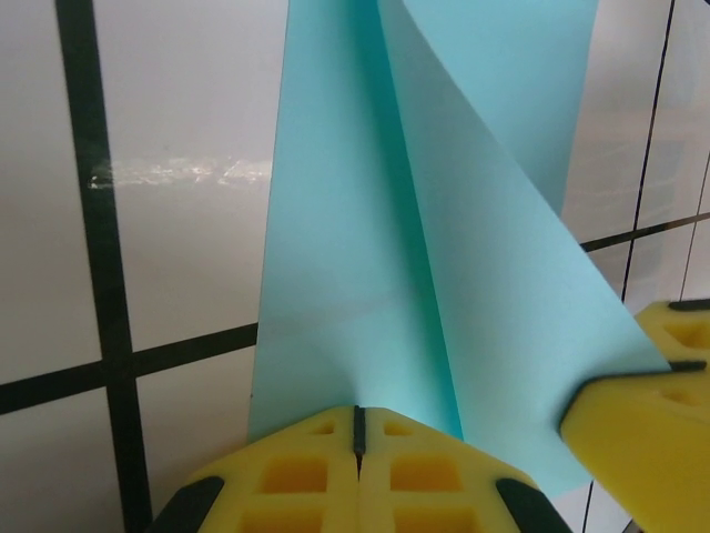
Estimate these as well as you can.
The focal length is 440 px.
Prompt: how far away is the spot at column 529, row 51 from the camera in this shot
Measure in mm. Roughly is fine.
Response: 112 mm

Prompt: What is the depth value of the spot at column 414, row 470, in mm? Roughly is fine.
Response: 72 mm

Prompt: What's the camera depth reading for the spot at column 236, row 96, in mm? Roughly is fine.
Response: 66 mm

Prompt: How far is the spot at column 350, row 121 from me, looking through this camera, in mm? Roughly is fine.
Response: 80 mm

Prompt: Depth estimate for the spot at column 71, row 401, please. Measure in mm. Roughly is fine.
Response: 59 mm

